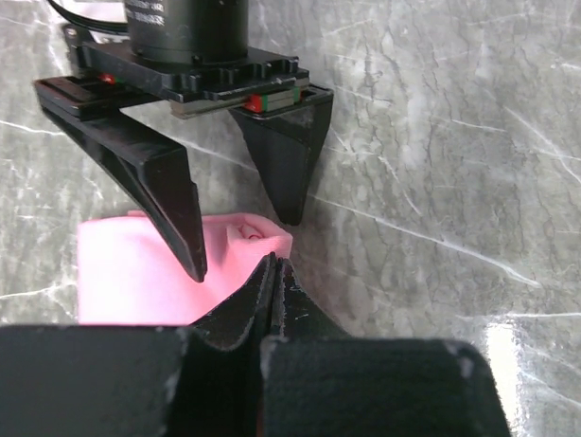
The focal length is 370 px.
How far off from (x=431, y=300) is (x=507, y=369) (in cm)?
5.5

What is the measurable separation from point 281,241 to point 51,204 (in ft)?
0.830

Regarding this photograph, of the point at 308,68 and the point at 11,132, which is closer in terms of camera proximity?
the point at 308,68

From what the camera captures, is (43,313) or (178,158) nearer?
(178,158)

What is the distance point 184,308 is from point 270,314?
0.173m

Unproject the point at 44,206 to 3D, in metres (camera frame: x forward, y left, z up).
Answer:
(0.311, 0.207, 0.010)

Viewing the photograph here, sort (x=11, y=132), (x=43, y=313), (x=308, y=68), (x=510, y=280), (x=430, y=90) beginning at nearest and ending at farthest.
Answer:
(x=510, y=280)
(x=430, y=90)
(x=308, y=68)
(x=43, y=313)
(x=11, y=132)

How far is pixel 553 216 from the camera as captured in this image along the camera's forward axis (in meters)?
0.211

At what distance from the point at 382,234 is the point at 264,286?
0.470ft

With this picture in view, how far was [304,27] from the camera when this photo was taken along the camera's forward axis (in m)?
0.268

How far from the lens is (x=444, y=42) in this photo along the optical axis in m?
0.240

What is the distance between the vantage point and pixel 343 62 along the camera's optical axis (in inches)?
10.11

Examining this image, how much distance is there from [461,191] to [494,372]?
0.107 m

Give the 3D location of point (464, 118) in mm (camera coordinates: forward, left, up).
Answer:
(231, -109, 63)

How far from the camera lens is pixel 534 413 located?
0.202 metres

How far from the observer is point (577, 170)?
0.211 meters

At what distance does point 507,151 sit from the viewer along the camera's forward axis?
0.222 meters

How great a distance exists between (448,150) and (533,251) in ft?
0.254

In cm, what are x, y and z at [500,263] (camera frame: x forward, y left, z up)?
(21.6, -12.4, -2.6)

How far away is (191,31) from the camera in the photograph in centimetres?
15.5

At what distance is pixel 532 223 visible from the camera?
0.701ft

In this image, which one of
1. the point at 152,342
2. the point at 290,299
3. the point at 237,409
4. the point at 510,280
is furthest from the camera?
the point at 510,280

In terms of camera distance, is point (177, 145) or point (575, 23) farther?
point (575, 23)
